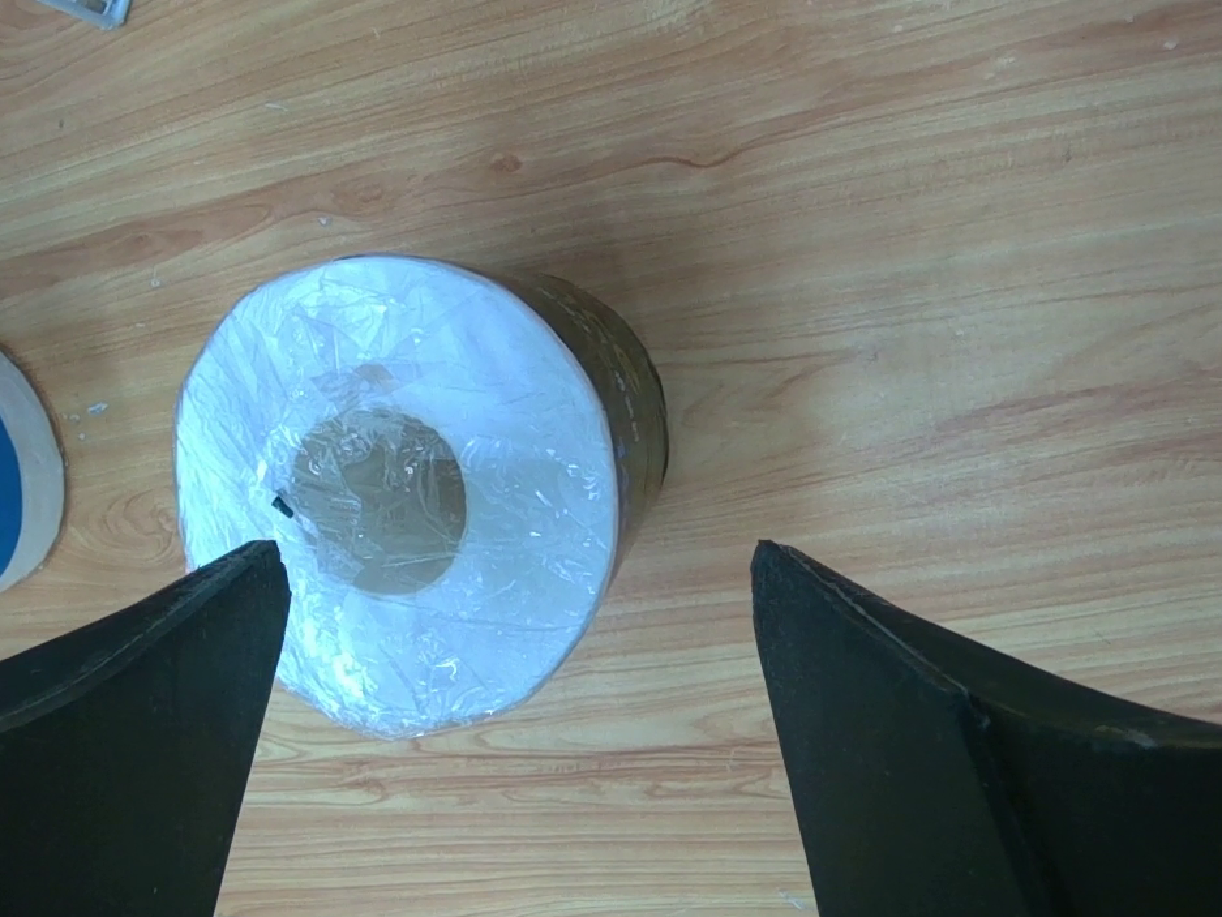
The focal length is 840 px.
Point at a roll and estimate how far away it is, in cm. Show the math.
Location: (421, 425)
Endpoints: (290, 690), (504, 275)
Size in pixels = √((504 - 290)² + (690 - 275)²) = 467 px
True size ≈ 9.9 cm
Distance = focal length · true size / size in pixels = 840 · 9.9 / 467 = 17.8 cm
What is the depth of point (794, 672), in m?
0.123
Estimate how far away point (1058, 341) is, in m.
0.226
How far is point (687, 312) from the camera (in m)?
0.249
